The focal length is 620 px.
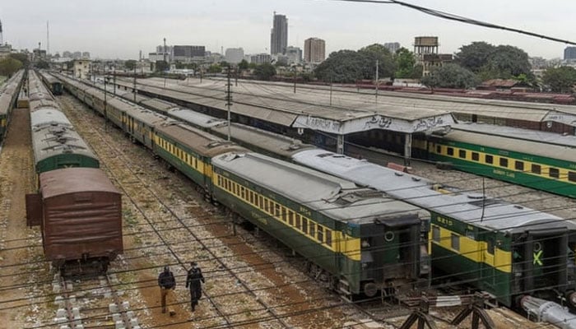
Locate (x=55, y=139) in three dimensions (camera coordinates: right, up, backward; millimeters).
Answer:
(-9875, 1066, -26453)

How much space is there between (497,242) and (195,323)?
7.68 meters

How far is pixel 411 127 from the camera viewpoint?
3744 cm

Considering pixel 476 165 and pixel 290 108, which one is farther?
pixel 290 108

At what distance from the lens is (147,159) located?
4275 cm

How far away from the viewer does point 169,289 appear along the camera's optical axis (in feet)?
53.9

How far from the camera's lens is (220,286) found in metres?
18.2

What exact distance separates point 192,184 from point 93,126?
34.5m

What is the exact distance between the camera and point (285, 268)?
772 inches

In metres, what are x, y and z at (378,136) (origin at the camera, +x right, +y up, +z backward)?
(6.52, 2.03, -44.62)

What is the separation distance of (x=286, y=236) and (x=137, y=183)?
57.6 feet

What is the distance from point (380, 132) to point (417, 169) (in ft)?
19.9

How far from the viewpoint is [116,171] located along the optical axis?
124ft

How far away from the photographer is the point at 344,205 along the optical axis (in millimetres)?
16328

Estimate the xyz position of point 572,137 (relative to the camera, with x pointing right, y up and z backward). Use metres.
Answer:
(15.84, 1.49, -34.69)

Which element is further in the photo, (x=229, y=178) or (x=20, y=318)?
(x=229, y=178)

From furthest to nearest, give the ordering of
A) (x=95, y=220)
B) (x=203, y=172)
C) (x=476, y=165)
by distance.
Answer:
(x=476, y=165) > (x=203, y=172) > (x=95, y=220)

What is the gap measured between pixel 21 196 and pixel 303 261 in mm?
17358

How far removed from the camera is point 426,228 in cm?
1562

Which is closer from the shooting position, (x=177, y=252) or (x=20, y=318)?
(x=20, y=318)

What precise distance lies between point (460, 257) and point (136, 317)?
337 inches

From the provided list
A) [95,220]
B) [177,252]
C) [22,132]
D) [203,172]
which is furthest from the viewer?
[22,132]

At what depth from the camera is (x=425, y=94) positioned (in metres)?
77.2
